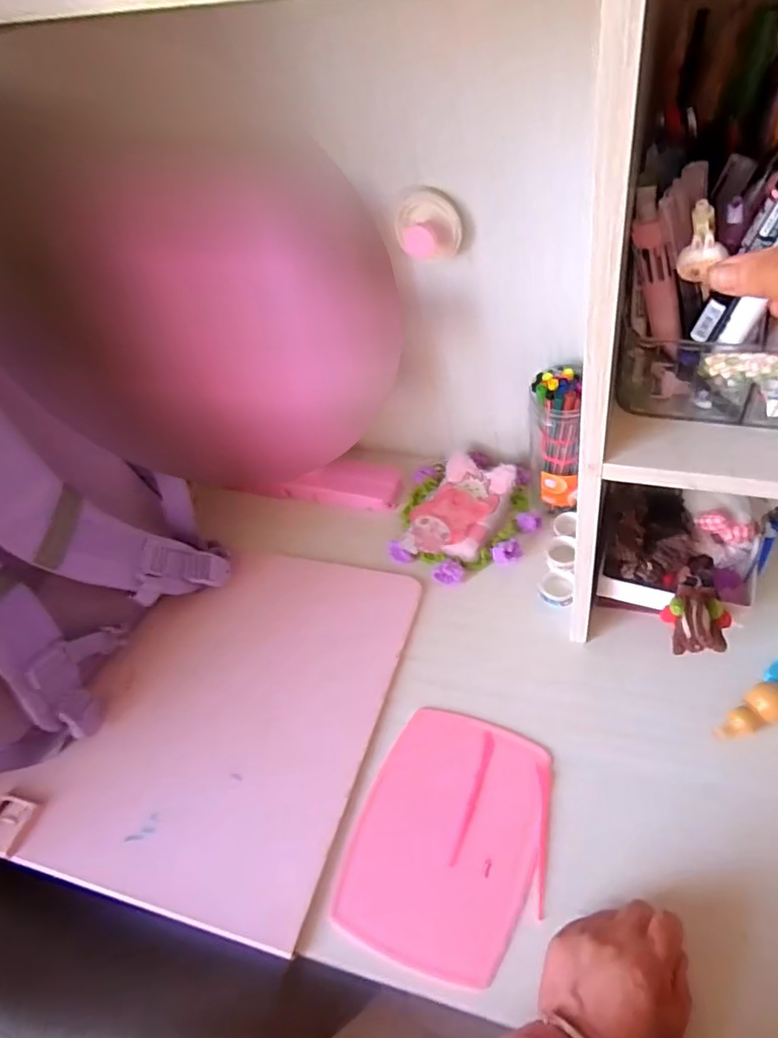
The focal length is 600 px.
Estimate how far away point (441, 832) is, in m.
0.46
